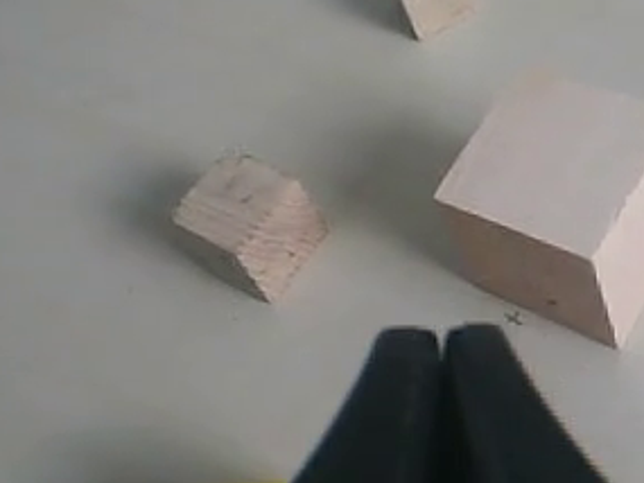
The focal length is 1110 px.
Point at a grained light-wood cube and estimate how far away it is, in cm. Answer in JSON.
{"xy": [563, 199], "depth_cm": 46.2}
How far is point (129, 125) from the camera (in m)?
0.673
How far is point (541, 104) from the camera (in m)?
0.498
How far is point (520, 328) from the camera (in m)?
0.520
